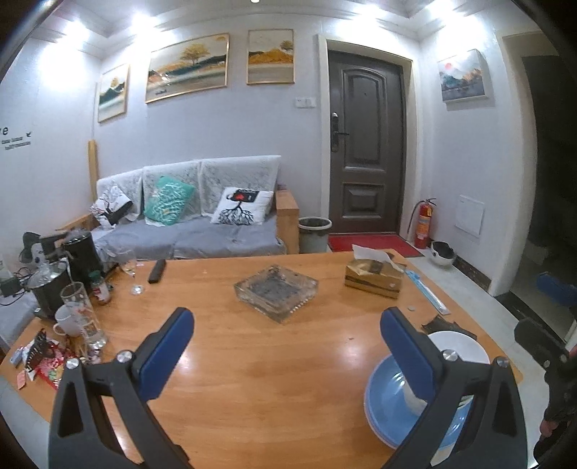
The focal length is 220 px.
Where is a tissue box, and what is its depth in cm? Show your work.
Pixel: (377, 277)
Edges: (370, 292), (377, 260)
Span in the image = √((377 - 370)² + (292 - 260)²) = 33 px
Real span ≈ 8.8 cm
Depth = focal length × real span / span in the image = 220 × 8.8 / 33 = 58.7 cm
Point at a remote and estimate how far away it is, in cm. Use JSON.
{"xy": [155, 276], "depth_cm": 63.5}
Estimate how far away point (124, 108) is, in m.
1.461
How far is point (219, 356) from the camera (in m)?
0.382
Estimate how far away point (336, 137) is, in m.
2.002
